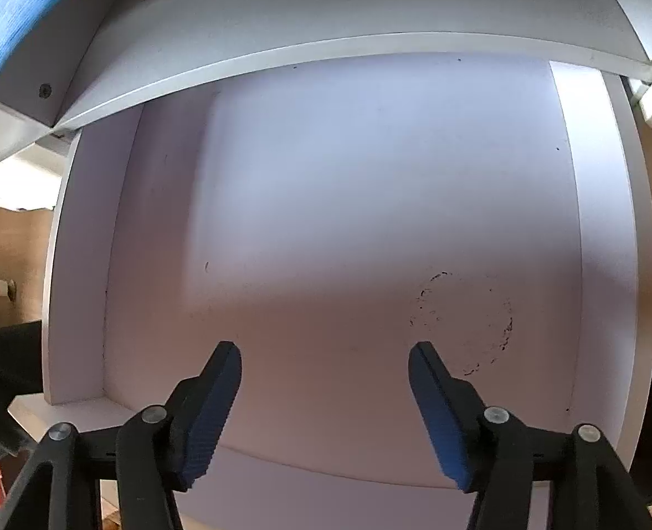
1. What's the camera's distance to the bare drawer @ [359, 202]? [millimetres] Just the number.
244
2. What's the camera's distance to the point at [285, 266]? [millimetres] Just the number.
255
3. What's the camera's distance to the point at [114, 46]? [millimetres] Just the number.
222
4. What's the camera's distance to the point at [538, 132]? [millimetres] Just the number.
204
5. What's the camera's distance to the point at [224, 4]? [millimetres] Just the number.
179
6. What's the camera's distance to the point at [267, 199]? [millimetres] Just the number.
269
